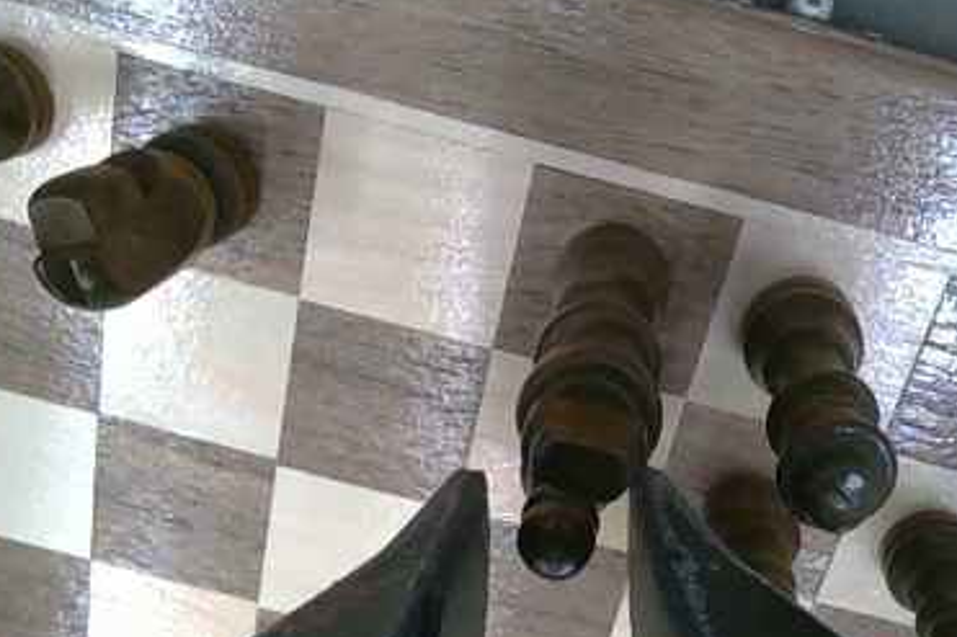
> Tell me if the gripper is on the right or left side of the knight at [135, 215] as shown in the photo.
right
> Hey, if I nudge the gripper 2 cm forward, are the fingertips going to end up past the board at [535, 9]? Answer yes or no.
no
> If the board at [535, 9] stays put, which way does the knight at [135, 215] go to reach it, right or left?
right
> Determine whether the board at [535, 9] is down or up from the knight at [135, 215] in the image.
up
